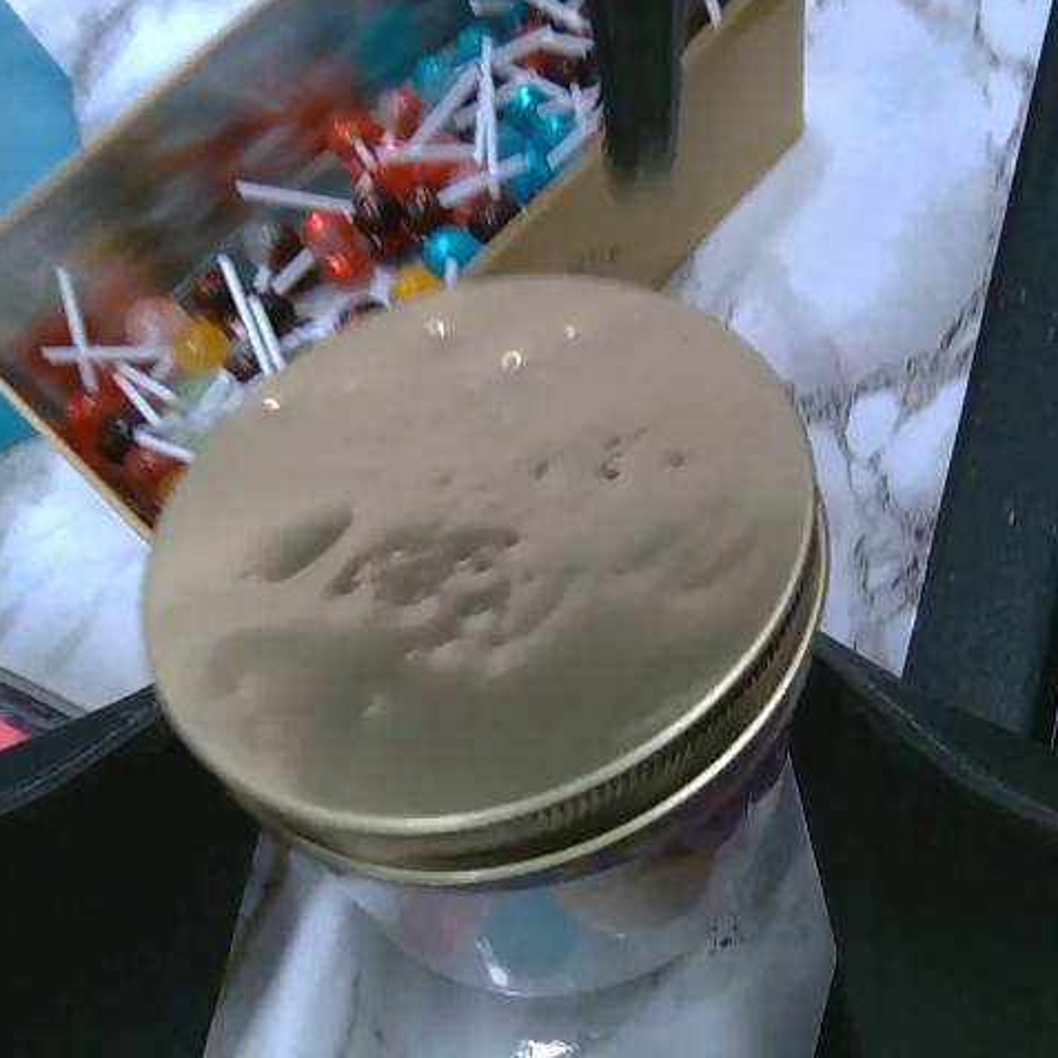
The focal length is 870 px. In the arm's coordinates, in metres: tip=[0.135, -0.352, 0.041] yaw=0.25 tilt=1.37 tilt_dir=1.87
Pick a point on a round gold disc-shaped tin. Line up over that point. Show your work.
Round gold disc-shaped tin: pixel (486, 548)
Going straight down, the gripper lands at: (532, 645)
Gap right in the picture: about 0.011 m (as if seen from straight overhead; perspective puts the point's pixel left of the landing spot)
Gap up in the picture: about -0.011 m (as if seen from straight overhead; perspective puts the point's pixel above the landing spot)
Picture right, in the arm's axes = (cos(yaw), sin(yaw)) = (cos(0.25), sin(0.25)) = (0.969, 0.247)
Picture up, in the arm's axes = (-sin(yaw), cos(yaw)) = (-0.247, 0.969)
Move = gap right * picture right + gap up * picture up = 0.011 * (0.969, 0.247) + (-0.011) * (-0.247, 0.969) = (0.013, -0.008) m
New position = tip + move = (0.135, -0.352) + (0.013, -0.008) = (0.148, -0.360) m
Length of the move = sqrt(0.013^2 + (-0.008)^2) = 0.015 m
Already lined up (within 0.02 m)? 0.015 < 0.02, so yes
